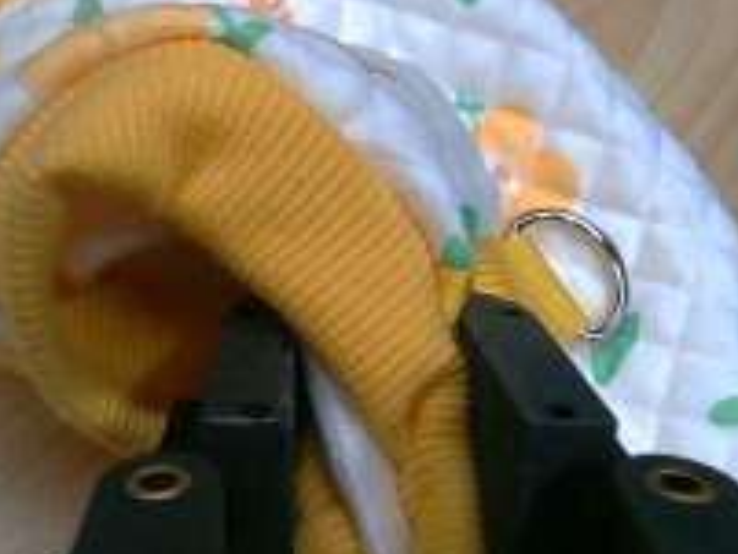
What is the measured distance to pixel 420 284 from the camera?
9.2 centimetres

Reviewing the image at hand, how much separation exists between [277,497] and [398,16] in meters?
0.09

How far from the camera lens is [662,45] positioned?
25.2 cm

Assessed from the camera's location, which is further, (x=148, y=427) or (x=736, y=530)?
(x=148, y=427)

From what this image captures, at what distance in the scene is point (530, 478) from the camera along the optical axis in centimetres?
7.5

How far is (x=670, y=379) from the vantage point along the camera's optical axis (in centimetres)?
12.6

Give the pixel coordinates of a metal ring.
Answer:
[570, 262]

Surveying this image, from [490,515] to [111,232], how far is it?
0.173 ft

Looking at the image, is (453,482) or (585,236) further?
(585,236)

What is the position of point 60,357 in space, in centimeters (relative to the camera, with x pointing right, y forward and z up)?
(-3.8, 9.6, -1.0)

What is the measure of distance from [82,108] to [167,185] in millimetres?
12

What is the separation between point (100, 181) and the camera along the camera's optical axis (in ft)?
0.27

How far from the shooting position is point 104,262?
95mm

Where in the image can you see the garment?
(343,38)

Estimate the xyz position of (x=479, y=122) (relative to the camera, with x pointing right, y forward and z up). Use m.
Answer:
(0.019, 0.145, 0.027)

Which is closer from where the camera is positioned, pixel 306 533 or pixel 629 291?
pixel 306 533

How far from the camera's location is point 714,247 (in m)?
0.14

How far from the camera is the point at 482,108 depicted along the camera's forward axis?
145 millimetres
